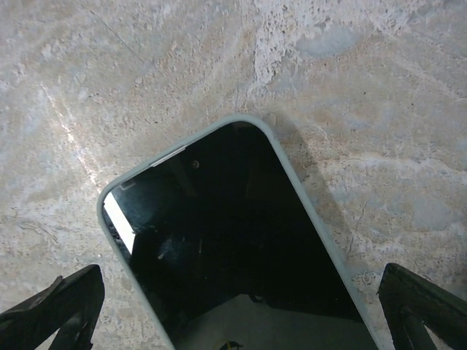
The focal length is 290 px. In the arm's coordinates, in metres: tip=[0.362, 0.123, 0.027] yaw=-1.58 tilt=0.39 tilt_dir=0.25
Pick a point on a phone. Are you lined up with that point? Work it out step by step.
Phone: pixel (214, 230)
Spot straight below the gripper: (244, 268)
Error right in the picture ≈ -0.010 m
Error up in the picture ≈ 0.015 m
Picture right, in the arm's axes = (cos(yaw), sin(yaw)) = (cos(-1.58), sin(-1.58)) = (-0.009, -1.000)
Picture up, in the arm's axes = (-sin(yaw), cos(yaw)) = (1.000, -0.009)
Move = error right · picture right + error up · picture up = -0.010 · (-0.009, -1.000) + 0.015 · (1.000, -0.009) = (0.015, 0.010) m
New position = tip + move = (0.362, 0.123) + (0.015, 0.010) = (0.377, 0.133) m
Length of the move = √(0.015² + 0.010²) = 0.018 m
Lined up (within 0.02 m)? 0.018 < 0.02, so yes
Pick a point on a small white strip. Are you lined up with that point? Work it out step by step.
Small white strip: pixel (120, 222)
Spot straight below the gripper: (244, 268)
Error right in the picture ≈ -0.046 m
Error up in the picture ≈ 0.017 m
Picture right, in the arm's axes = (cos(yaw), sin(yaw)) = (cos(-1.58), sin(-1.58)) = (-0.009, -1.000)
Picture up, in the arm's axes = (-sin(yaw), cos(yaw)) = (1.000, -0.009)
Move = error right · picture right + error up · picture up = -0.046 · (-0.009, -1.000) + 0.017 · (1.000, -0.009) = (0.017, 0.046) m
New position = tip + move = (0.362, 0.123) + (0.017, 0.046) = (0.379, 0.169) m
Length of the move = √(0.017² + 0.046²) = 0.049 m
Lined up (within 0.02 m)? 0.049 ≥ 0.02, so no
